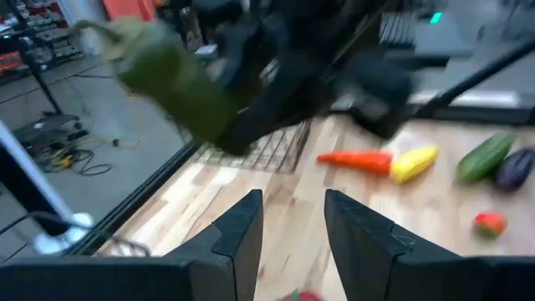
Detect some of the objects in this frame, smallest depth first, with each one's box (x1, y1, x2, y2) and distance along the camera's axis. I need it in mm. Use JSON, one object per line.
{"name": "purple eggplant", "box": [493, 148, 535, 191], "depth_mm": 436}
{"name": "black wire rack", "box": [0, 212, 150, 263], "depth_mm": 445}
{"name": "green cucumber", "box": [456, 133, 515, 182], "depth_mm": 455}
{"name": "yellow corn cob", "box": [390, 145, 439, 183], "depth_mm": 476}

